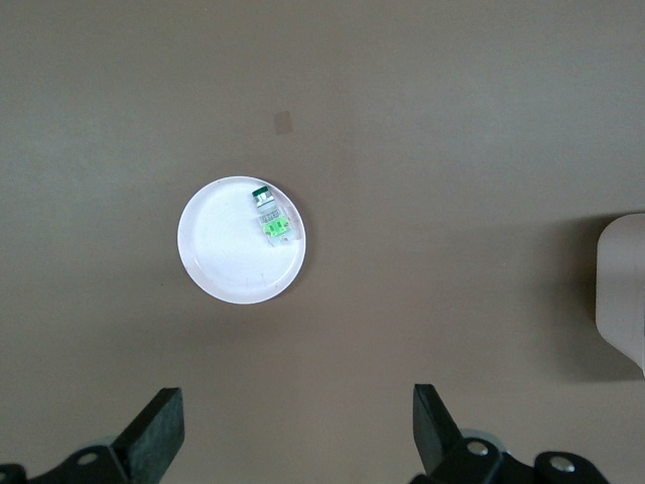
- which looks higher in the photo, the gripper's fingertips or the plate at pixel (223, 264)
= The plate at pixel (223, 264).
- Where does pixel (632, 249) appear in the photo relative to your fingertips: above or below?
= Above.
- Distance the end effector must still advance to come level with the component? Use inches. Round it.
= 15
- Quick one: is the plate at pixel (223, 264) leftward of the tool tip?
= Yep.
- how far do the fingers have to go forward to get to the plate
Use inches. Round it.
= 16
